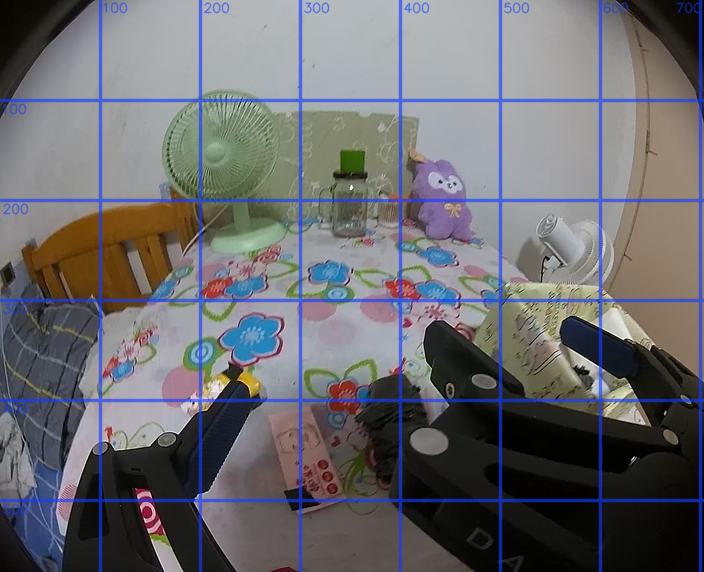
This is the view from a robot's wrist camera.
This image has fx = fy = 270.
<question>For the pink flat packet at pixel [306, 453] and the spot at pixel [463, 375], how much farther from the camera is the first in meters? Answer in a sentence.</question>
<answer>With the spot at pixel [463, 375] set to zero depth, the pink flat packet at pixel [306, 453] sits at 0.112 m.</answer>
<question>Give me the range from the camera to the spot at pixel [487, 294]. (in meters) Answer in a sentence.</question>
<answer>Along the camera's viewing axis, the spot at pixel [487, 294] is 0.410 m out.</answer>
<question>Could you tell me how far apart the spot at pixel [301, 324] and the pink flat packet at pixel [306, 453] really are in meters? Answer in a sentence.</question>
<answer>As the crow flies, the spot at pixel [301, 324] to the pink flat packet at pixel [306, 453] is 0.176 m.</answer>
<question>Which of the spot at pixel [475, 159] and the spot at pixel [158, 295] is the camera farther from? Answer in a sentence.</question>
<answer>Depth comparison of the spot at pixel [475, 159] and the spot at pixel [158, 295]: the farther is the spot at pixel [475, 159].</answer>
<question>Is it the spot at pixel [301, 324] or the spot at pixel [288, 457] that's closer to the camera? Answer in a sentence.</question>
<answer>Comparing the spot at pixel [301, 324] with the spot at pixel [288, 457], the nearer to the camera is the spot at pixel [288, 457].</answer>
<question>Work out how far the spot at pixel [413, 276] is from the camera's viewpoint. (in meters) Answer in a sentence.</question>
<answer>In camera coordinates, the spot at pixel [413, 276] has a depth of 0.445 m.</answer>
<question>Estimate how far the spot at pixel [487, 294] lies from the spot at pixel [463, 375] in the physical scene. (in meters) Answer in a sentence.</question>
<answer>The actual distance between the spot at pixel [463, 375] and the spot at pixel [487, 294] is close to 0.379 m.</answer>
